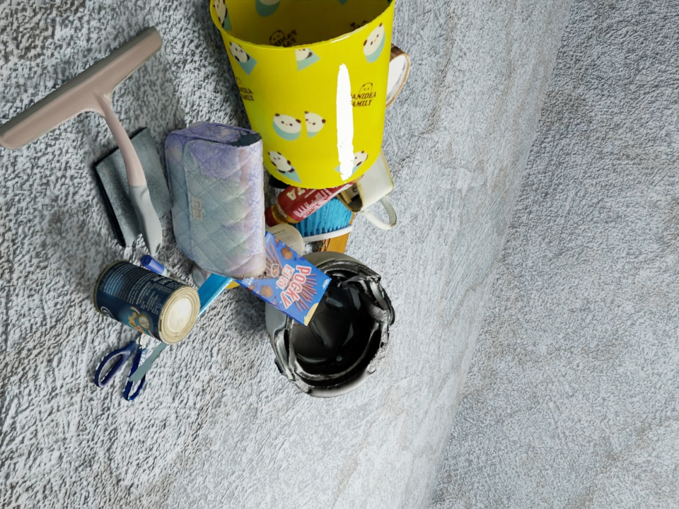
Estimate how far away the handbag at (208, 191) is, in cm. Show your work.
Opposite edges: (212, 123), (218, 274)
Real size ~ 19.6 cm
Apparent size = sqrt((218 - 212)**2 + (274 - 123)**2) = 151 px
Focal length ~ 650 px
Depth = focal length * real size / apparent size = 650 * 19.6 / 151 = 84.4 cm
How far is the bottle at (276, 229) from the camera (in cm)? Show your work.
Opposite edges: (191, 270), (301, 236)
Real size ~ 17.5 cm
Apparent size = sqrt((301 - 191)**2 + (270 - 236)**2) = 115 px
Depth = focal length * real size / apparent size = 650 * 17.5 / 115 = 98.9 cm
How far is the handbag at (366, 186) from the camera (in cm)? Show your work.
Opposite edges: (384, 155), (339, 200)
Real size ~ 11.4 cm
Apparent size = sqrt((384 - 339)**2 + (200 - 155)**2) = 64 px
Depth = focal length * real size / apparent size = 650 * 11.4 / 64 = 115.8 cm
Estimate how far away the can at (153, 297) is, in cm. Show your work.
Opposite edges: (96, 281), (196, 322)
Real size ~ 13.1 cm
Apparent size = sqrt((196 - 96)**2 + (322 - 281)**2) = 108 px
Depth = focal length * real size / apparent size = 650 * 13.1 / 108 = 78.8 cm
